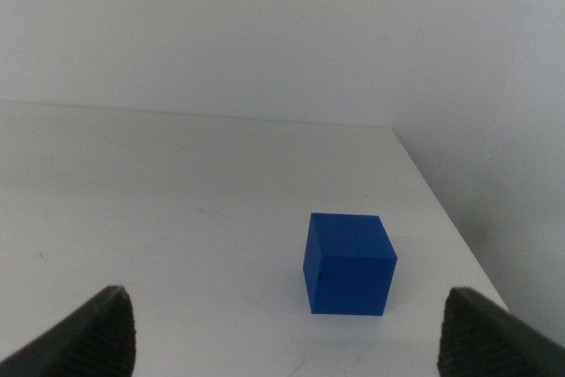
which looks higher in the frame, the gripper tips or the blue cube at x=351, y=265 The blue cube at x=351, y=265
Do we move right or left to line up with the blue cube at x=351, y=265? Right
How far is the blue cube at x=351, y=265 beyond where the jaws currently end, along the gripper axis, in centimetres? 18.7 centimetres
